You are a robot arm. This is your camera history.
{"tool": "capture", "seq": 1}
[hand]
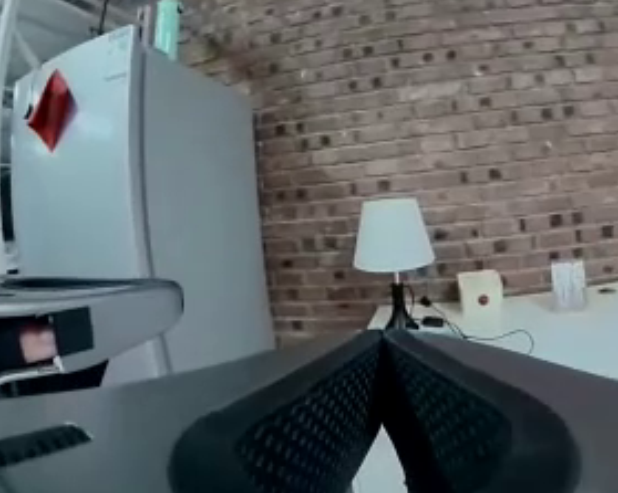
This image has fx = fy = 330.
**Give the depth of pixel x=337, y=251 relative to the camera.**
About 42.5 inches

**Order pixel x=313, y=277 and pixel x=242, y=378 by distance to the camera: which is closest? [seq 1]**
Pixel x=242, y=378

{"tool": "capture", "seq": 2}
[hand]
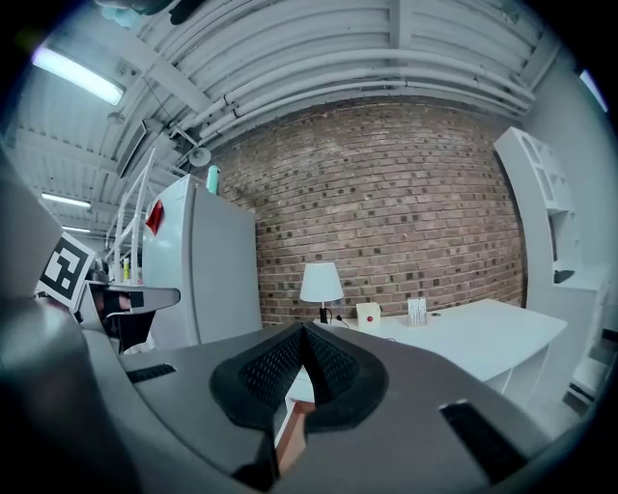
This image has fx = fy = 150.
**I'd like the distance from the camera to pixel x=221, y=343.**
About 2.6 inches

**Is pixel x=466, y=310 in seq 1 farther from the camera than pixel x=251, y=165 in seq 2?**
No

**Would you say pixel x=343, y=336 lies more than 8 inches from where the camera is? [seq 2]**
No

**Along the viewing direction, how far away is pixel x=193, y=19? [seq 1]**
About 43.5 inches

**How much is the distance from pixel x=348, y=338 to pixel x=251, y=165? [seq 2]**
About 51.7 inches

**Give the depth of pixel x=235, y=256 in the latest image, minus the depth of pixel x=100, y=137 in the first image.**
4.7 inches

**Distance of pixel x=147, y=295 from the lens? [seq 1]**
About 6.9 inches

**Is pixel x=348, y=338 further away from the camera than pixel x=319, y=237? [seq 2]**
No

